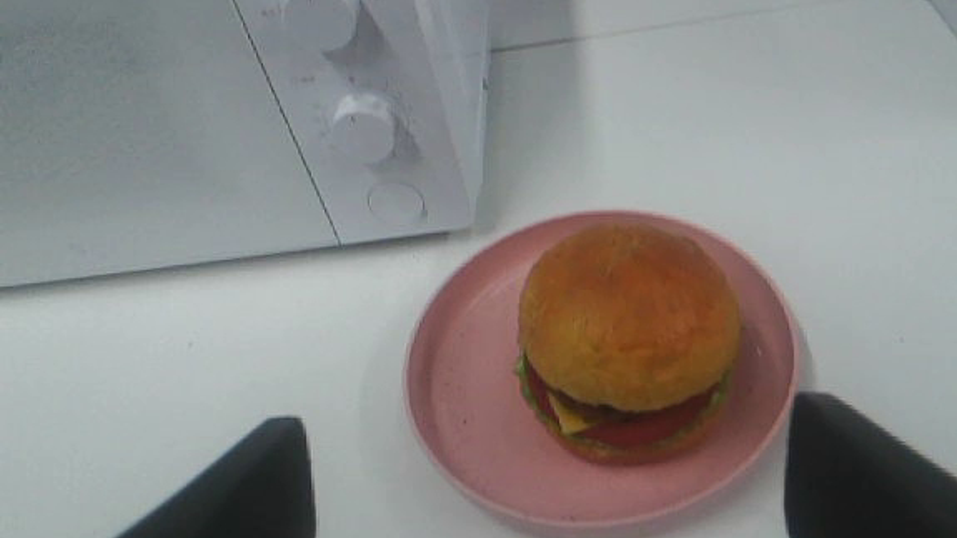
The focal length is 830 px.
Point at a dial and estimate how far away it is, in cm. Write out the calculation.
Pixel: (325, 7)
Opposite edges: (280, 3), (359, 16)
Size in pixels = √((359 - 280)² + (16 - 3)²) = 80 px
Physical size ≈ 3.8 cm
Distance from the camera = focal length × physical size / size in pixels = 830 × 3.8 / 80 = 39.4 cm
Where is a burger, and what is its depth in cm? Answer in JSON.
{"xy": [631, 335], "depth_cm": 35.7}
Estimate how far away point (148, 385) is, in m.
0.508
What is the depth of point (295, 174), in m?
0.504
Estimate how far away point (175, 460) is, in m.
0.468
